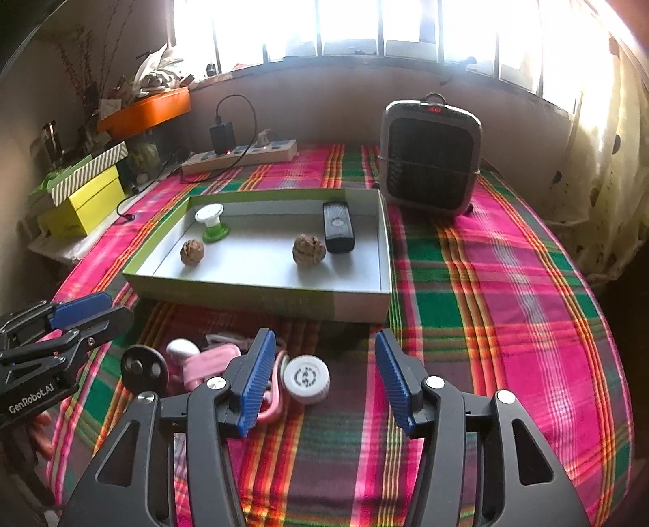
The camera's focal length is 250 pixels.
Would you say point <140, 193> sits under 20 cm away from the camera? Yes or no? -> No
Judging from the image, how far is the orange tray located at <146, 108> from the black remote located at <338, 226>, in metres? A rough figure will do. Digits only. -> 0.55
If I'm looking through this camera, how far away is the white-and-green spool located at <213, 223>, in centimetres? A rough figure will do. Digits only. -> 26
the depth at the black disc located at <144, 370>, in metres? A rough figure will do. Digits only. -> 0.13
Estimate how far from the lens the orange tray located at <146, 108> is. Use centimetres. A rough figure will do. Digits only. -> 37
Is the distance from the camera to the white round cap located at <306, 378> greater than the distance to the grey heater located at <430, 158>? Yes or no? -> No
